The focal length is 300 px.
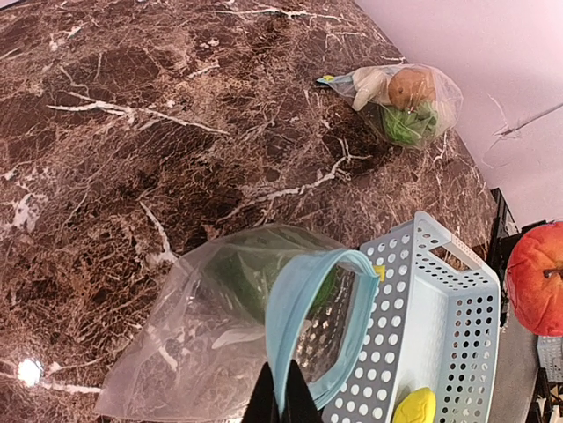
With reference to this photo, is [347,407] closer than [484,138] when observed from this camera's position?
Yes

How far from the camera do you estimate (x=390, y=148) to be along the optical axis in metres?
0.404

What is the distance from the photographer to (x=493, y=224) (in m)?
0.550

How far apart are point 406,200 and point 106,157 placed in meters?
0.361

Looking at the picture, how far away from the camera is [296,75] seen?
0.353m

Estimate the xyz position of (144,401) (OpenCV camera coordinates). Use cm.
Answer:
(-9.0, 13.1, 16.9)

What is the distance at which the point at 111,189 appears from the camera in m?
0.209

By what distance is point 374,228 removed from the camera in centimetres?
33.6

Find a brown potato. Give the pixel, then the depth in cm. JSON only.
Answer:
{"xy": [413, 86], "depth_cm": 31.9}

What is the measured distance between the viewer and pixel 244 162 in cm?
27.6

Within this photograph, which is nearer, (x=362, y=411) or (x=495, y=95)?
(x=362, y=411)

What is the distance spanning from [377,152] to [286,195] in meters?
0.172

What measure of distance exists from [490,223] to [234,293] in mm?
602

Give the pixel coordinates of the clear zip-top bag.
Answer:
(212, 327)

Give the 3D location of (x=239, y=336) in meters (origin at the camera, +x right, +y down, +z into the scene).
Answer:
(-0.023, 0.084, 0.194)

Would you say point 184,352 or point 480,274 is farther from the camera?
point 480,274

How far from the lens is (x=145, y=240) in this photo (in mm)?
212

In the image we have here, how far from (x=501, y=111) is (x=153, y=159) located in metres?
0.727

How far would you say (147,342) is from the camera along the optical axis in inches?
7.29
